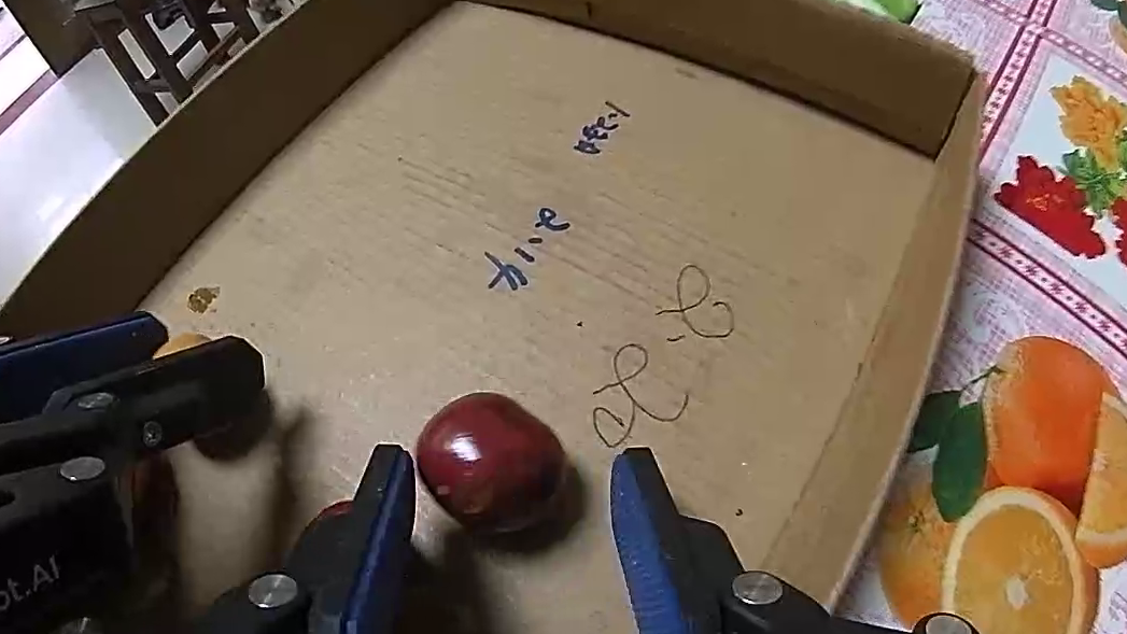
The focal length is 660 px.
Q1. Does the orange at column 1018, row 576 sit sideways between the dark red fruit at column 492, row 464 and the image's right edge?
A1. yes

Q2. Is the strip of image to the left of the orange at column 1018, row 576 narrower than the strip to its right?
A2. no

